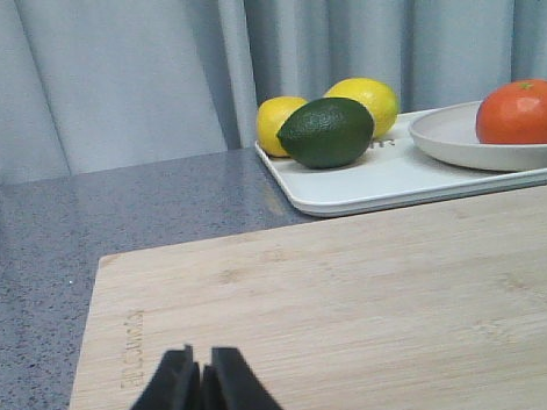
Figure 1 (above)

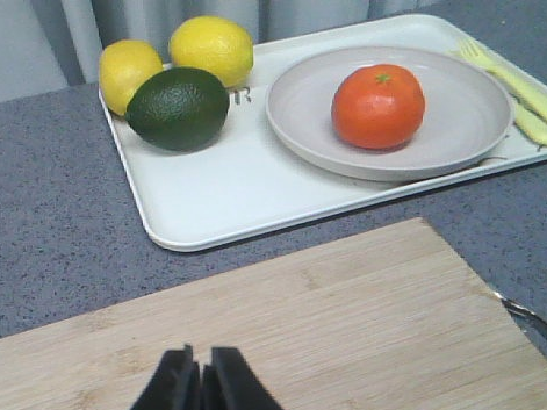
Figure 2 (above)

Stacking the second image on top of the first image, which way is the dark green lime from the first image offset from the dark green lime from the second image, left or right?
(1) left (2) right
(2)
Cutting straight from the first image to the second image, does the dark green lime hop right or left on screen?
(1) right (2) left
(2)
